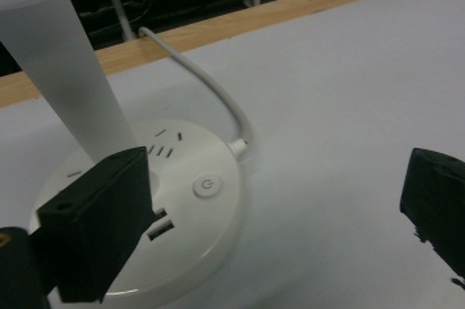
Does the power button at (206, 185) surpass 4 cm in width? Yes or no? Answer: No
